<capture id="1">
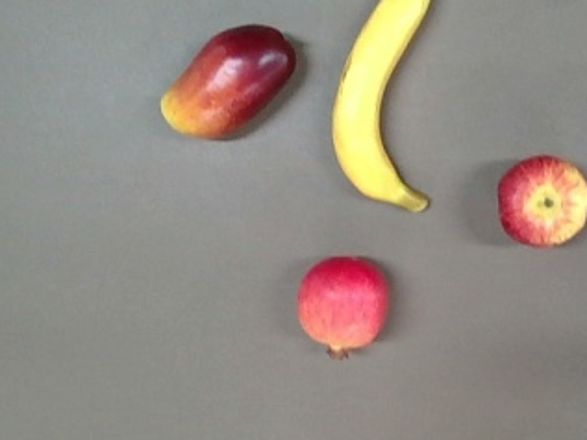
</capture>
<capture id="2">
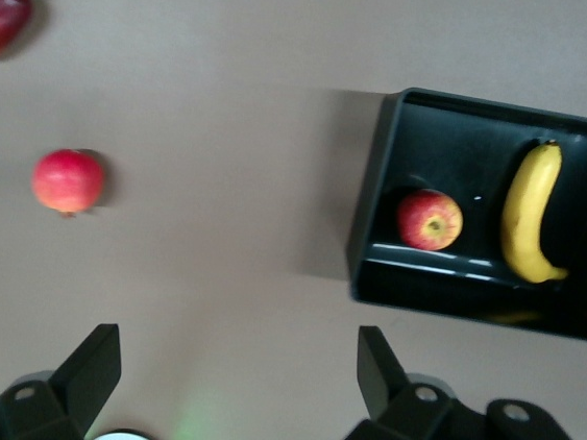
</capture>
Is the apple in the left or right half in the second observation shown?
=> right
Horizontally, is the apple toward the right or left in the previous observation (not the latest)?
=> right
